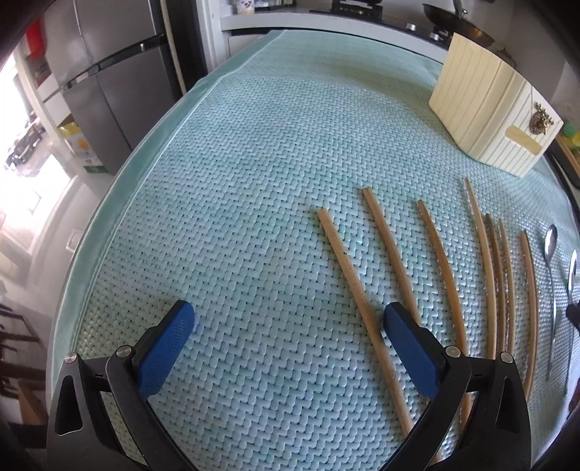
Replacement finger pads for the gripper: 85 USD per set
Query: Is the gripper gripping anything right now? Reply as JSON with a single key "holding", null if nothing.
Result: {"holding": null}
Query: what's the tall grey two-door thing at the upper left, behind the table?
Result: It looks like a refrigerator.
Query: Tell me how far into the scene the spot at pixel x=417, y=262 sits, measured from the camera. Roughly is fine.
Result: Around 125 millimetres.
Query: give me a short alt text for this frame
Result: Open gripper over wooden sticks on a blue-green tablecloth
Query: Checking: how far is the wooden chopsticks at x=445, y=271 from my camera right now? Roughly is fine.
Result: About 117 millimetres from the camera.
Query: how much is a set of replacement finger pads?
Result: A set costs 85 USD.
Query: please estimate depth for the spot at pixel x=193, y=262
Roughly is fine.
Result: Roughly 122 millimetres.
